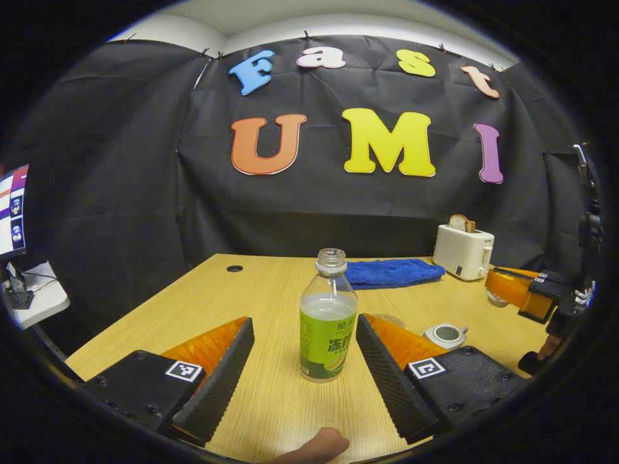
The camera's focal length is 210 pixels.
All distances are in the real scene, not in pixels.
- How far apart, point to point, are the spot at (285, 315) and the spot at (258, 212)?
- 0.462 m.
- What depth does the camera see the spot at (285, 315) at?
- 0.365 m.
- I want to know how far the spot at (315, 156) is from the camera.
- 0.677 m.
